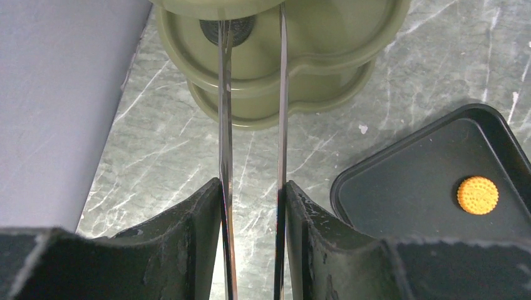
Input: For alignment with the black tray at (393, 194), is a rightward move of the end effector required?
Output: Yes.
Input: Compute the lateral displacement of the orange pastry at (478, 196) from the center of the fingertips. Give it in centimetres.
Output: 28 cm to the right.
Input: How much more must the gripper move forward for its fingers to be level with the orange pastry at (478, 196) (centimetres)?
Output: 9 cm.
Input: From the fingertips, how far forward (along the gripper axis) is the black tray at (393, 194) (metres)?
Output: 0.10 m.
